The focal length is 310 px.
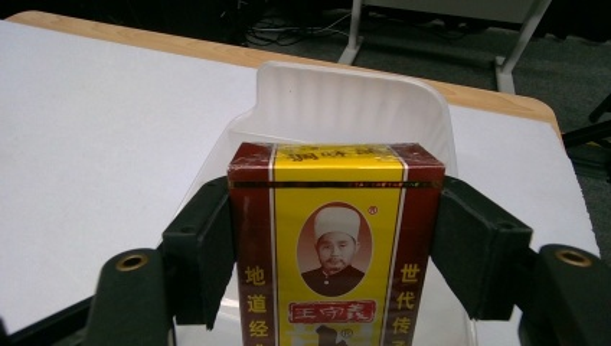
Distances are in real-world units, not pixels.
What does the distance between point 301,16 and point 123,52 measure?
1.629m

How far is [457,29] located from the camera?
178.1 centimetres

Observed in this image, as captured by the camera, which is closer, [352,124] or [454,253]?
[454,253]

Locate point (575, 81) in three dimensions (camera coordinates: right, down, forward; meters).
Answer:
(1.350, -0.455, 1.551)

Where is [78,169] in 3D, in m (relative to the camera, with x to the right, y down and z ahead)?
(-0.198, -0.003, 0.271)

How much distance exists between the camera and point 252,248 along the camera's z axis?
3.46 inches

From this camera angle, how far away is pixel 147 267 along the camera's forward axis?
61mm

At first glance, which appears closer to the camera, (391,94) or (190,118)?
(391,94)

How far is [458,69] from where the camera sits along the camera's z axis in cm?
153.4

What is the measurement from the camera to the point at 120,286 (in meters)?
0.056

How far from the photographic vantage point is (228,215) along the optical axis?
0.273 ft

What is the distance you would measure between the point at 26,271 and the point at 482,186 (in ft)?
1.153

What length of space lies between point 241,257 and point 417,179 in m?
0.053

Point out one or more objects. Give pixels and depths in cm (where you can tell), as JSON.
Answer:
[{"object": "clear plastic tray", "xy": [346, 101]}, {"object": "box", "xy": [335, 253], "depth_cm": 8.9}]

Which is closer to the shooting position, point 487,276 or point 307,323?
point 487,276

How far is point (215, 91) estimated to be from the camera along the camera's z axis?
348 millimetres

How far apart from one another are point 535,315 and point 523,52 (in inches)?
84.26

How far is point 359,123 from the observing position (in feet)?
0.767
